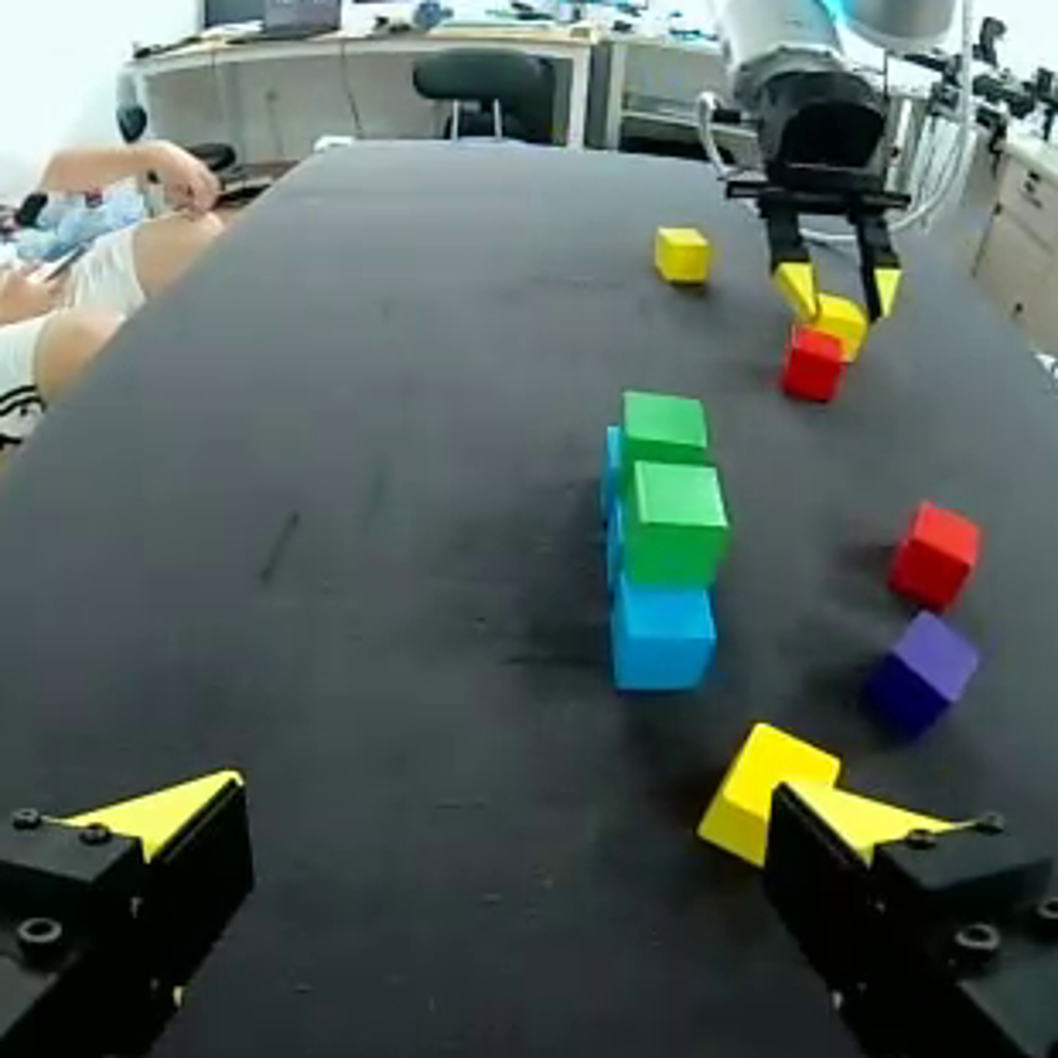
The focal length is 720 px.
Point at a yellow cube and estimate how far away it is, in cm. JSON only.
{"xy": [680, 250], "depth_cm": 46.9}
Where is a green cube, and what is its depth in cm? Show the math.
Position in the image: (670, 506)
Edge pixels: (675, 465), (675, 585)
Apparent size = 585 - 465 = 120 px
Actual size: about 4.1 cm
Depth = focal length * actual size / apparent size = 720 * 4.1 / 120 = 24.6 cm
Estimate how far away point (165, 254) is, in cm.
100.1
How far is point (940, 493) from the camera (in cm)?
33.4
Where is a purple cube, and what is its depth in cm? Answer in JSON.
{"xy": [930, 663], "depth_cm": 22.0}
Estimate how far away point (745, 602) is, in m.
0.28
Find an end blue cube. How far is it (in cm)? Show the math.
Position in the image: (656, 626)
Edge pixels: (612, 634), (715, 634)
Apparent size = 715 - 612 = 103 px
Actual size: about 3.4 cm
Depth = focal length * actual size / apparent size = 720 * 3.4 / 103 = 23.8 cm
